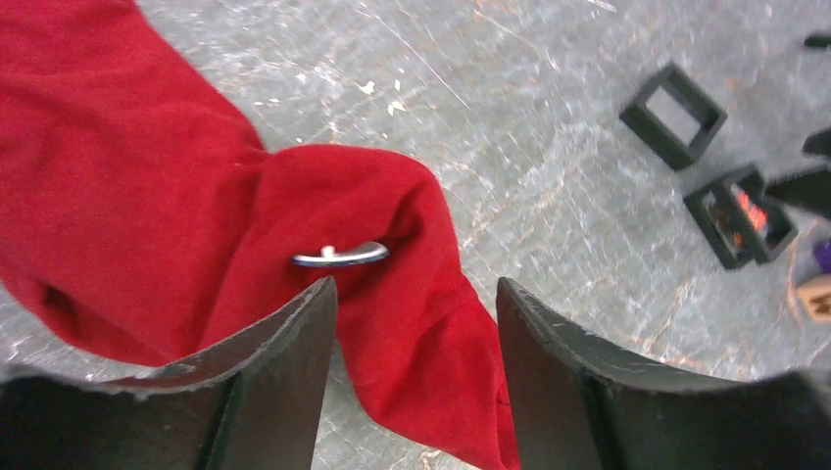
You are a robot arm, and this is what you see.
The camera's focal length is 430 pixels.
**Euclidean distance, fingertips → the garment seen at (160, 217)? Answer in inches.**
approx 5.8 inches

**Euclidean distance, fingertips → the black square box seen at (679, 154)? Answer in inches.**
approx 11.7 inches

